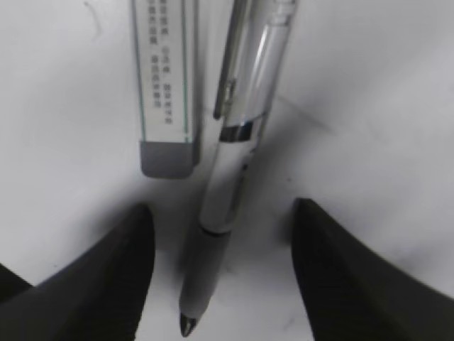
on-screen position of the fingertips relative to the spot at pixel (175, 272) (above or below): Above.
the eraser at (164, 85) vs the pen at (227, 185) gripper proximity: The pen.
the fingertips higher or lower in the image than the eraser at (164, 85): Lower.
